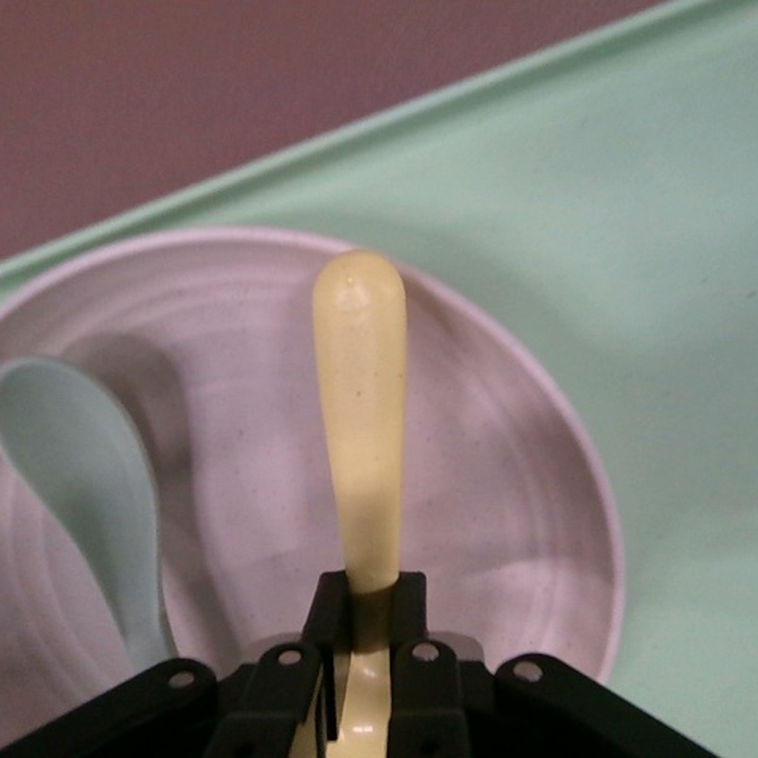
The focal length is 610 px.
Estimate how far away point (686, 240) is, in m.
0.166
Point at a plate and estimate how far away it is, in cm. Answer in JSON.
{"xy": [190, 319], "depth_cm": 16.9}
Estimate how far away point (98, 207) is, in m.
0.173
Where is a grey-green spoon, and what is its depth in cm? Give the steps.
Location: (59, 425)
Edges: (19, 358), (162, 591)
Apparent size = √((162 - 19)² + (591 - 358)²) = 273 px
Actual size ≈ 7.5 cm
Distance = focal length × actual size / apparent size = 610 × 7.5 / 273 = 16.8 cm
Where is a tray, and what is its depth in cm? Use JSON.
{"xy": [670, 196], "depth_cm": 16.4}
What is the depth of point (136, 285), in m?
0.162
